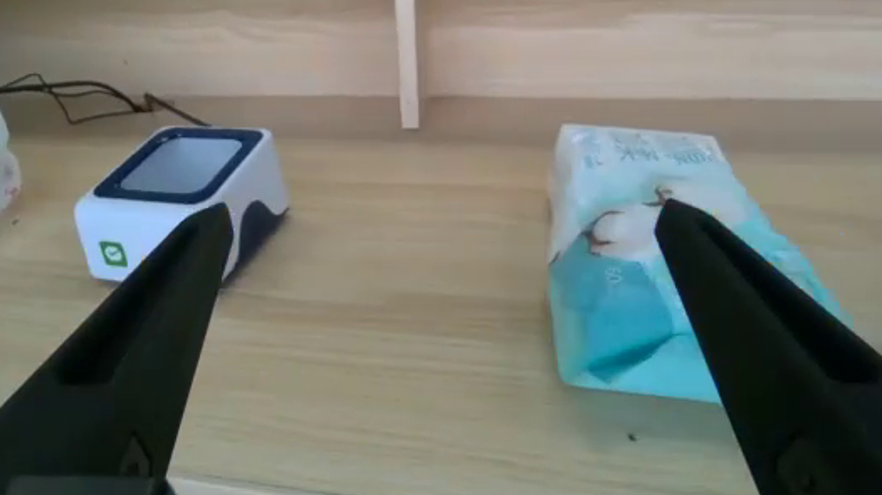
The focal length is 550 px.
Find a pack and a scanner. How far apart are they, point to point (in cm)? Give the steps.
Pack: at (622, 291), depth ≈ 23.6 cm
Scanner: at (183, 200), depth ≈ 32.8 cm
Gap in the image plane ≈ 23.1 cm
Depth gap = 32.8 - 23.6 = 9.2 cm
Straight-line distance = √(gap in the image plane² + depth gap²) = √(23.1² + 9.2²) = 24.9 cm
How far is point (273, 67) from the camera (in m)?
0.658
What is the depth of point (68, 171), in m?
0.528
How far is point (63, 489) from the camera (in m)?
0.061
